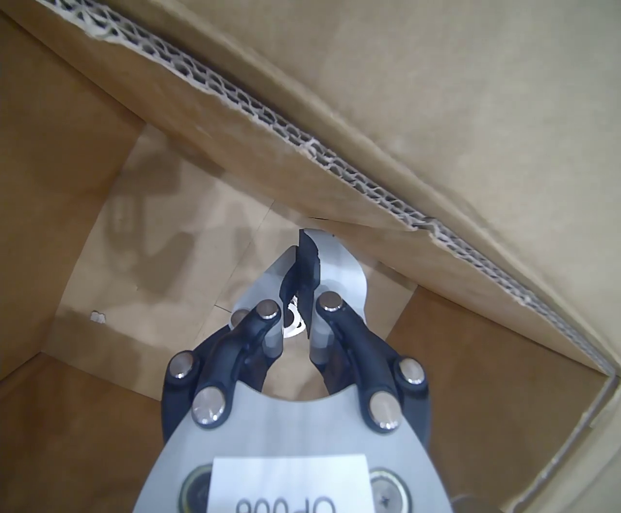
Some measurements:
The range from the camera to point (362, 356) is 0.069 metres.
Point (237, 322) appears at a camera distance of 0.087 metres.
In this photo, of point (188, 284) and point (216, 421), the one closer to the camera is point (216, 421).
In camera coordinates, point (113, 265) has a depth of 0.214 metres.
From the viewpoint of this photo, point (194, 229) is 0.226 metres away.
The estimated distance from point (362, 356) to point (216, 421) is 0.042 metres.
